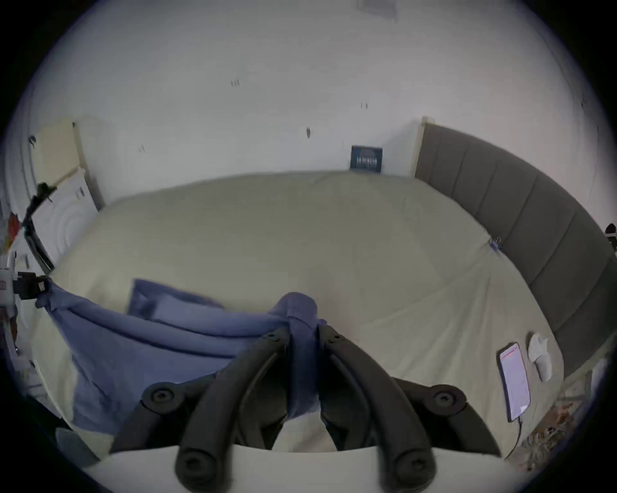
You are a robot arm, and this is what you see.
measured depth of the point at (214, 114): 25.8 inches
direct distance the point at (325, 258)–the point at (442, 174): 27.2 inches
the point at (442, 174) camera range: 24.4 inches
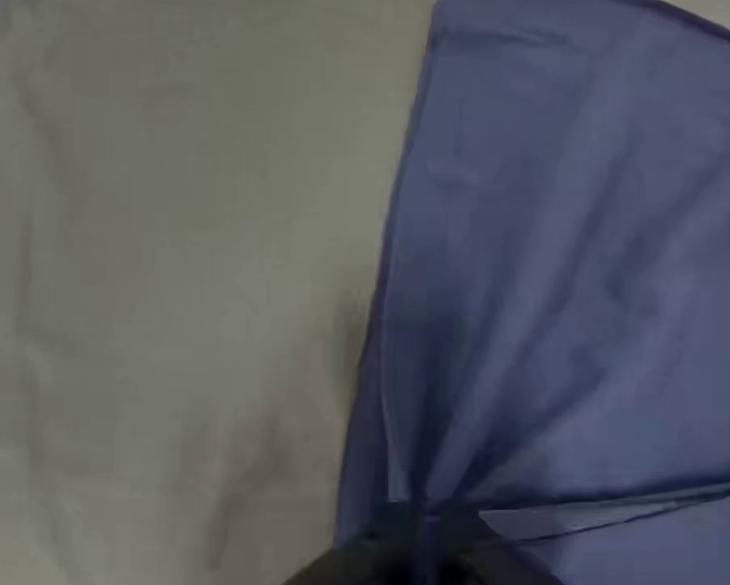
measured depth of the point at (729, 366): 5.8 inches
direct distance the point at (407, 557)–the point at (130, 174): 8.1 inches
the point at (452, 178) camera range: 7.8 inches
